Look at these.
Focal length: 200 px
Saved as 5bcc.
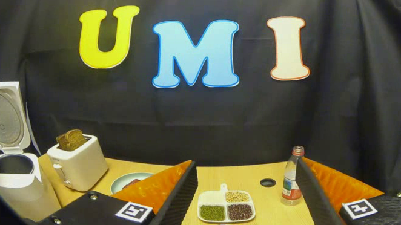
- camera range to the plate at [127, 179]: 63.2cm.
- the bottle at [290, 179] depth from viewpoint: 41.7cm.
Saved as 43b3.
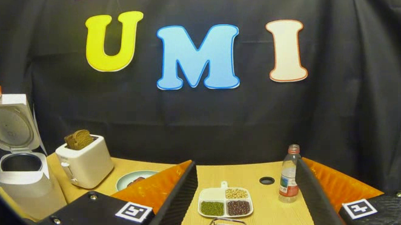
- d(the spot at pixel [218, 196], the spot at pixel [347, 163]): 56.6cm.
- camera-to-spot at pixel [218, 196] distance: 54.9cm.
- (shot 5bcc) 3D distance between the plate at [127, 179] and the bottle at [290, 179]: 53.0cm.
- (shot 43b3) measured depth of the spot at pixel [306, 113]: 73.5cm.
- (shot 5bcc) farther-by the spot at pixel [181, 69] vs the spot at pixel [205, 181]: 10.6cm.
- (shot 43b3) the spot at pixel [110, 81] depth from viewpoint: 83.9cm.
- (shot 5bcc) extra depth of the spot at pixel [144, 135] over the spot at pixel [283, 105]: 11.3cm.
